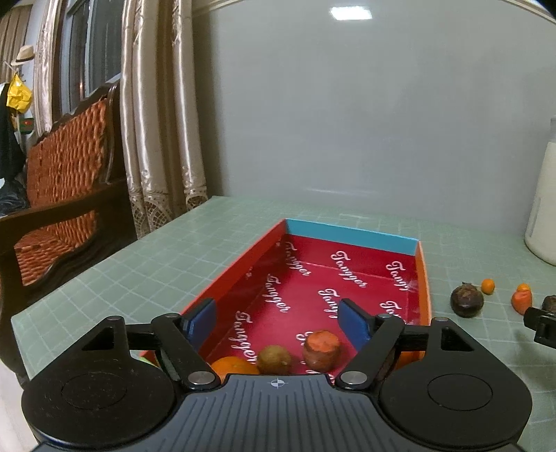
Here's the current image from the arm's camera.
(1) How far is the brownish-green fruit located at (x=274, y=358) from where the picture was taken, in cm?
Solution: around 17.2 centimetres
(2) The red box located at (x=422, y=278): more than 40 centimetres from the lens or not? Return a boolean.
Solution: false
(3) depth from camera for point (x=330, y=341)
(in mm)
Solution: around 180 millimetres
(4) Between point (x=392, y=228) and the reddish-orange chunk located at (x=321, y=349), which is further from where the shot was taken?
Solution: point (x=392, y=228)
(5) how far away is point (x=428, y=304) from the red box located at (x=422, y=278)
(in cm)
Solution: around 4.3 centimetres
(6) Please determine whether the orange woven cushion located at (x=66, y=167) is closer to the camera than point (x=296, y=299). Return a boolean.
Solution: false
